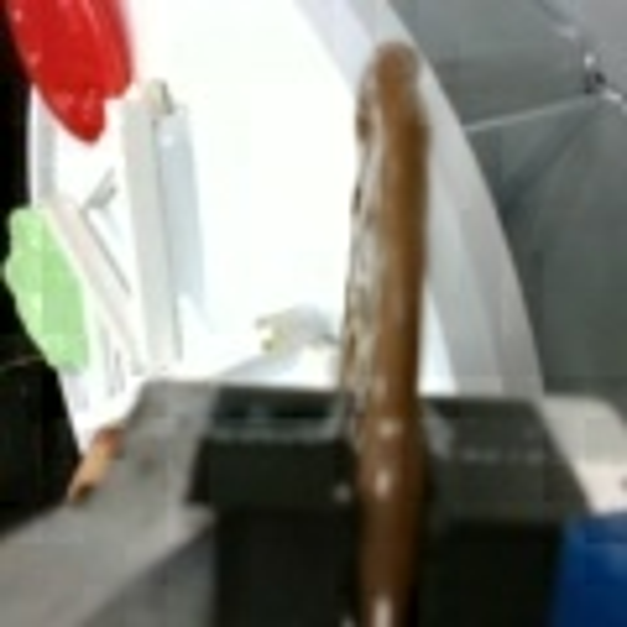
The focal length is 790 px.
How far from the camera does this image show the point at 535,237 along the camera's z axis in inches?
9.31

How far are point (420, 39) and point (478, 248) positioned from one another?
0.080m

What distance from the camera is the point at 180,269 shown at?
24.1 cm

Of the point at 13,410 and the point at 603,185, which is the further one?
the point at 13,410

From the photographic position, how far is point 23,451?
0.733 meters

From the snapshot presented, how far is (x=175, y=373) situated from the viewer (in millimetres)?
227

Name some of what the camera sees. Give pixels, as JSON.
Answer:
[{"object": "dark brown disc", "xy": [389, 326]}]

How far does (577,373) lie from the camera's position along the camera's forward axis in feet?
0.774

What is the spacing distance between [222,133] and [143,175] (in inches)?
1.26

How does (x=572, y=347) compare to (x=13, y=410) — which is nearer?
(x=572, y=347)

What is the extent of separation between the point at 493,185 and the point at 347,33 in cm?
7.6

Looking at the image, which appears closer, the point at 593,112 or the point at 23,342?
the point at 593,112

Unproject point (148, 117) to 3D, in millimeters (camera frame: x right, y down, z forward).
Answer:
(-54, -63, 226)

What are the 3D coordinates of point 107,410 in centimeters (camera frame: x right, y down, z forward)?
(-8.4, 2.6, 28.7)

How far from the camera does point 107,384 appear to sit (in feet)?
1.031

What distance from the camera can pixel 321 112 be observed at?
170 mm

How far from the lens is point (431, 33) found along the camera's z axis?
0.666 ft

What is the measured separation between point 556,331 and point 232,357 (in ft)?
0.328
